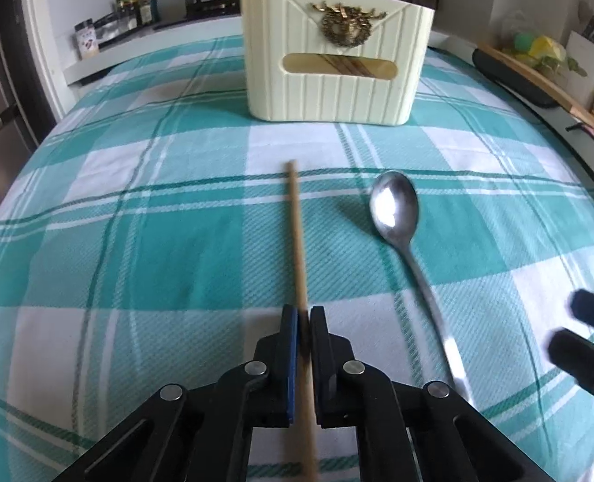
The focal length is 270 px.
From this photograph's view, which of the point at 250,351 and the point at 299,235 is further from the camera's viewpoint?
the point at 299,235

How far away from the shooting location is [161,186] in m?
0.182

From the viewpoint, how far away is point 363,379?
7.1 centimetres

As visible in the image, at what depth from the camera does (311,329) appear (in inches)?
4.01

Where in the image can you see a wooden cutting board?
(535, 82)

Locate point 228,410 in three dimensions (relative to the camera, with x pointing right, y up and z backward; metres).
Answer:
(-0.018, -0.044, -0.059)

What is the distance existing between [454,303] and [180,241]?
0.533ft

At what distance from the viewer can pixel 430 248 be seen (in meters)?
0.152

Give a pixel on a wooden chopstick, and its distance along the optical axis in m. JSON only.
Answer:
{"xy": [297, 237], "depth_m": 0.155}

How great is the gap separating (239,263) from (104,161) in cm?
19.1

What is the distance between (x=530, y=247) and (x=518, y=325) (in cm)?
7.5

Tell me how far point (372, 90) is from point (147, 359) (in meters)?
0.256

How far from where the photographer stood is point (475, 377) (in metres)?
0.104

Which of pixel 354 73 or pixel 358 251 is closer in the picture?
pixel 358 251

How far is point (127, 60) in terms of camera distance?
0.456m

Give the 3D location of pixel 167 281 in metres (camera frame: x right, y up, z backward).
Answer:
(-0.072, -0.022, -0.137)

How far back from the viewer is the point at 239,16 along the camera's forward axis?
465 mm

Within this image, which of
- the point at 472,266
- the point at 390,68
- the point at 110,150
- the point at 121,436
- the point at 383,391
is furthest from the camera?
the point at 110,150

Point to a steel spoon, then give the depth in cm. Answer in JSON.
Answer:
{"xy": [392, 205], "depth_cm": 15.0}

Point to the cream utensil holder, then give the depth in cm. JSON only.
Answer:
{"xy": [333, 51], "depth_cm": 17.8}

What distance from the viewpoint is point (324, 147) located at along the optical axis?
0.689ft
